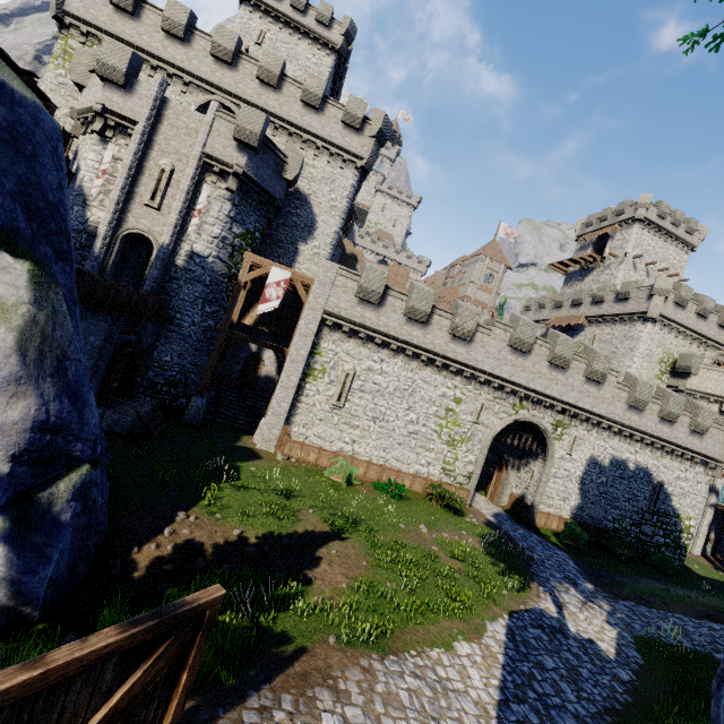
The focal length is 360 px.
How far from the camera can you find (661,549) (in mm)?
26844

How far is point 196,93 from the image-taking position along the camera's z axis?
23641 mm

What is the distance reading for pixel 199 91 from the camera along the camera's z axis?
77.7ft

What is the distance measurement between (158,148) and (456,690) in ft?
84.8

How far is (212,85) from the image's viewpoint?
23.5 m

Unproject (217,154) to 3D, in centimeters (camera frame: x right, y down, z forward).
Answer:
(-799, -1150, 2006)

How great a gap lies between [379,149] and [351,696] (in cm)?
2944

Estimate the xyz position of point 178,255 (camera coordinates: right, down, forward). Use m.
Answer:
(-10.32, -6.00, 20.33)

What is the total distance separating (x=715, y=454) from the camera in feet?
88.1

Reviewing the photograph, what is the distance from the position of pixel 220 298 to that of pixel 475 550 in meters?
19.2

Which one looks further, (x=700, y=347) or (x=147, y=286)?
(x=700, y=347)

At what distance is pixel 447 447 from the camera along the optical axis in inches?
886

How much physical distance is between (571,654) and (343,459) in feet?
41.9

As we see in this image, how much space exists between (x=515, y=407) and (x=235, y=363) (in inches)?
744

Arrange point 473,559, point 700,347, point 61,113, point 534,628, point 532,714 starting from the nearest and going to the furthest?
point 532,714 → point 534,628 → point 473,559 → point 61,113 → point 700,347

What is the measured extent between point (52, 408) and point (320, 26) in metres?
45.3

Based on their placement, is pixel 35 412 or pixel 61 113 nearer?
pixel 35 412

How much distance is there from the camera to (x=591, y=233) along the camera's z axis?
53.2 m

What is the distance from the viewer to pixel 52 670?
2.74 m

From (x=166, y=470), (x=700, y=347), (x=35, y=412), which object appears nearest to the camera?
(x=35, y=412)

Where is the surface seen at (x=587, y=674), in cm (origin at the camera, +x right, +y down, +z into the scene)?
(637, 882, 1021)

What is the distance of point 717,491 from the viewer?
107 feet
